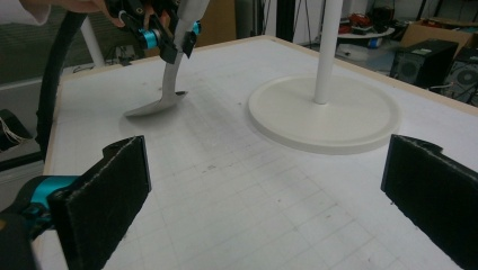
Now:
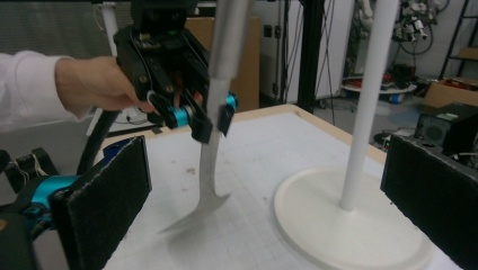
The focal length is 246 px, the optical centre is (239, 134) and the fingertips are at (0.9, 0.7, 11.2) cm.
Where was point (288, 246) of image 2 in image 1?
[262, 136]
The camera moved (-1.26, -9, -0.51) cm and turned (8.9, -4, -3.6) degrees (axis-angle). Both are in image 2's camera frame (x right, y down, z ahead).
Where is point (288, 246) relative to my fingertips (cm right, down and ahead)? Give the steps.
Match in image 1: (262, 136)
Lens distortion: small
Without the rotation = (262, 136) rotated by (-8.9, 4, 3.6) degrees = (279, 177)
Shift in y = 177 - 246 = -69 px
Pixels from centre = 177 - 134 = 43 px
Depth = (focal length * move down - pixels from centre * move ahead) / shift = (246 * (-9) - 43 * (-0.51)) / (-69) = (-2214 - (-21.93)) / (-69) = -2192.07 / (-69) = 31.8 cm
Right of the camera ~ 6.4 cm
Down from the camera ~ 14.6 cm
From the fingertips = (right, down, depth) - fingertips = (6.4, 14.6, 31.8) - (0.9, 0.7, 11.2) = (5.5, 13.9, 20.6) cm
Is that point where the fingertips would close? no
